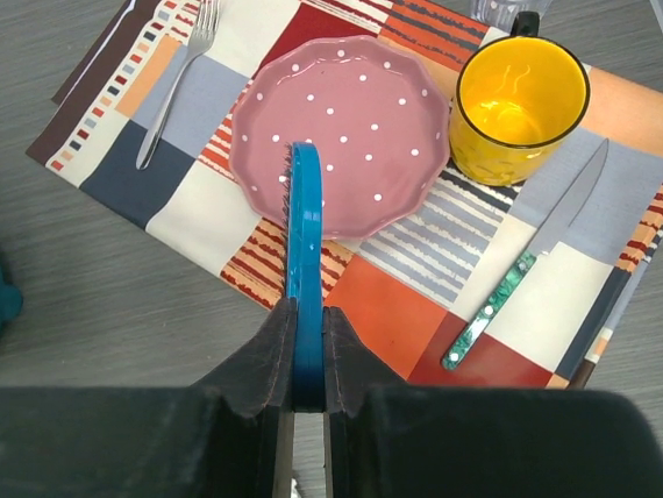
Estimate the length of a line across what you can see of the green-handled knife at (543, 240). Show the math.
Actual size: about 22.1 cm
Edge pixels: (449, 369), (606, 155)
Size in the image = sqrt((606 - 449)^2 + (369 - 155)^2) = 265 px
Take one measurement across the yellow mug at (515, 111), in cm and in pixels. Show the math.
Actual size: about 8.9 cm
Edge pixels: (469, 60), (551, 150)
Size in the image = sqrt((551 - 469)^2 + (150 - 60)^2) = 122 px
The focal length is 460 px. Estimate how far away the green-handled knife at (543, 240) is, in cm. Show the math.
Distance from the camera = focal length * actual size / size in the image = 460 * 22.1 / 265 = 38.4 cm
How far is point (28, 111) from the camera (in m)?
0.492
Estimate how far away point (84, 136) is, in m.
0.471
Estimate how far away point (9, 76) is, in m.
0.506
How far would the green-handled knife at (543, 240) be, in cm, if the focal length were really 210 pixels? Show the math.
Distance from the camera = focal length * actual size / size in the image = 210 * 22.1 / 265 = 17.5 cm
